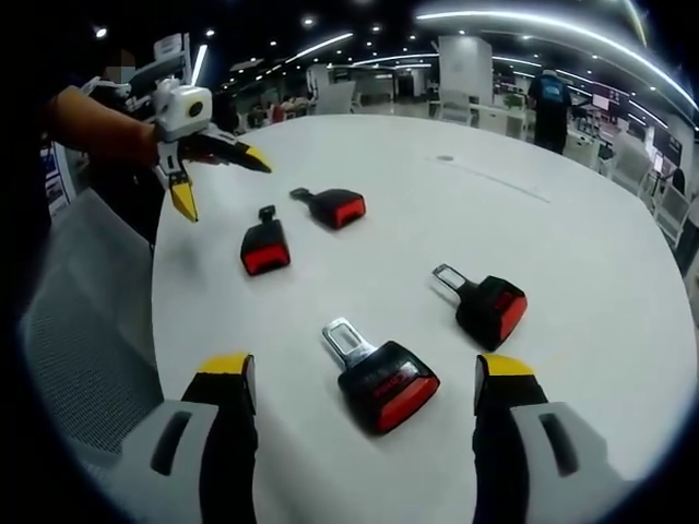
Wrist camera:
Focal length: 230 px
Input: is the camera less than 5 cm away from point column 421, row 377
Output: No
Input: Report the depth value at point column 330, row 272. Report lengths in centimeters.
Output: 23.0 cm
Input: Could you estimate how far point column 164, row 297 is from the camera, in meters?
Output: 0.217 m
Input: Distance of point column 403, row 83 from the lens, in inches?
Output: 158.3 in
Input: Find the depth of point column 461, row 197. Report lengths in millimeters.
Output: 339 mm
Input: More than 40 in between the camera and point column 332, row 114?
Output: Yes
